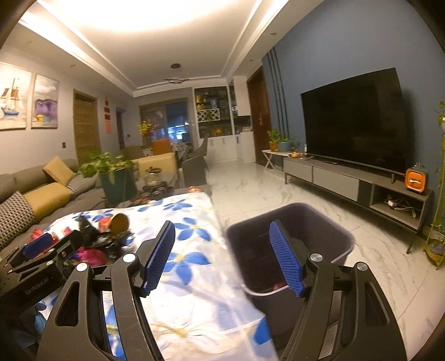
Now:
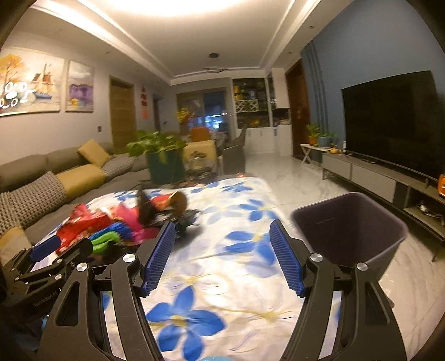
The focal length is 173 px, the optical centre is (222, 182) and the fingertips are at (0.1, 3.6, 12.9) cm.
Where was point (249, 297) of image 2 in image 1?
[164, 313]
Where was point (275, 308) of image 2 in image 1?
[186, 325]
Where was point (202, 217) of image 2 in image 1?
[137, 238]
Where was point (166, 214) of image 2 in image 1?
[105, 236]
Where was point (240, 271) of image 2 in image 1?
[159, 289]
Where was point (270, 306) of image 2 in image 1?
[182, 322]
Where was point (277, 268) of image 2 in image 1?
[192, 287]
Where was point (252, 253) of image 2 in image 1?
[170, 273]
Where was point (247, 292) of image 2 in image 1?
[162, 308]
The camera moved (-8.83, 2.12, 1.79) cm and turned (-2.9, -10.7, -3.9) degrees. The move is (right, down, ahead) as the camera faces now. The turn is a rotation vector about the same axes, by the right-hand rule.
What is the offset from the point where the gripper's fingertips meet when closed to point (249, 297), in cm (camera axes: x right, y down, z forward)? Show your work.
In image 1: (164, 313)
Lens distortion: too large to triangulate
Depth by eye ≈ 17.5 cm
Right of the camera ≈ 3.4 cm
Down from the camera ≈ 14.0 cm
Offset = (right, down, depth) - fingertips = (3.4, 14.0, 17.5) - (0.1, 3.6, 12.9) = (3.3, 10.4, 4.6) cm
Between the fingers? no
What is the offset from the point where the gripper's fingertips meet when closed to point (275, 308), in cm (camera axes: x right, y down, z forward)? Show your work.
In image 1: (186, 325)
Lens distortion: too large to triangulate
Depth by eye ≈ 15.6 cm
Right of the camera ≈ 6.2 cm
Down from the camera ≈ 14.7 cm
Offset = (right, down, depth) - fingertips = (6.2, 14.7, 15.6) - (0.1, 3.6, 12.9) = (6.1, 11.1, 2.7) cm
Between the fingers? no
